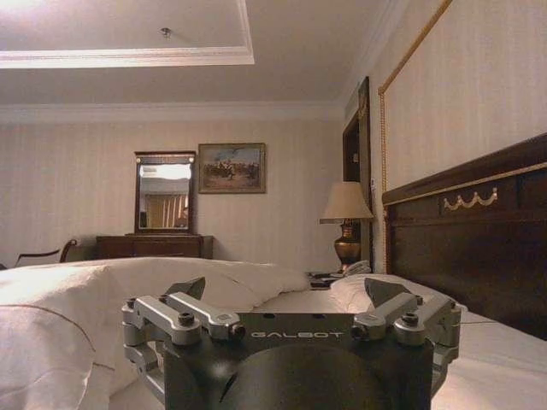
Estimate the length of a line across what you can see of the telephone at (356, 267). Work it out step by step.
Actual size ≈ 16.1 cm
Edge pixels: (345, 269), (369, 266)
Size in pixels = √((369 − 345)² + (269 − 266)²) = 24 px
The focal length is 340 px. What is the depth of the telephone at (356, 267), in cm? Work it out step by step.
Distance from the camera = focal length × actual size / size in pixels = 340 × 16.1 / 24 = 228.1 cm
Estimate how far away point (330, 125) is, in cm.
390.9
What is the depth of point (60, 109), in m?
4.004
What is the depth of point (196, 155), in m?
3.916
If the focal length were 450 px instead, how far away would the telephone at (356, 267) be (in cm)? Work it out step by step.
Distance from the camera = focal length × actual size / size in pixels = 450 × 16.1 / 24 = 301.9 cm
